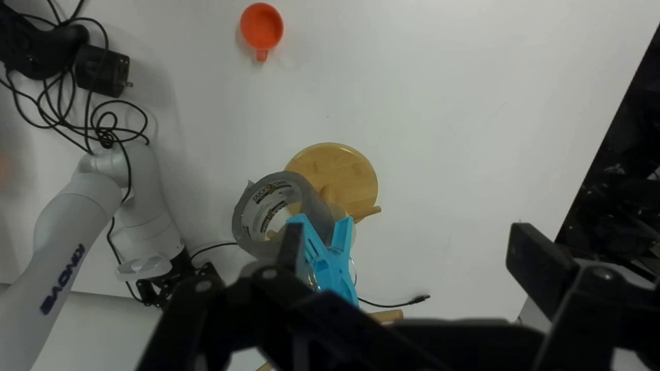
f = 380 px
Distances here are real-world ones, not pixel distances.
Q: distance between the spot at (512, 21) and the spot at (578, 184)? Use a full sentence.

The distance of the spot at (512, 21) from the spot at (578, 184) is about 0.295 metres.

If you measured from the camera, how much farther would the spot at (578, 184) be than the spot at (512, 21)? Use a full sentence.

Depth-wise, the spot at (578, 184) exceeds the spot at (512, 21) by 0.106 metres.

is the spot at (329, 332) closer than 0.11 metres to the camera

Yes.

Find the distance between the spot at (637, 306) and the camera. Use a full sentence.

The z-distance from the camera to the spot at (637, 306) is 0.110 metres.

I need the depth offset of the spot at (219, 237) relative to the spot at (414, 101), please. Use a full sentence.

The extra depth of the spot at (219, 237) over the spot at (414, 101) is 0.129 metres.

